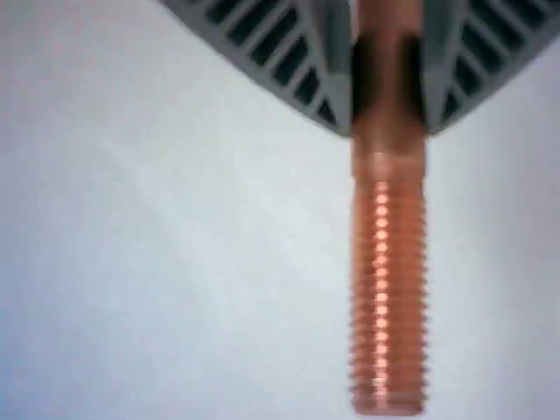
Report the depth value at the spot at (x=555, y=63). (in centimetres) 15.1 cm
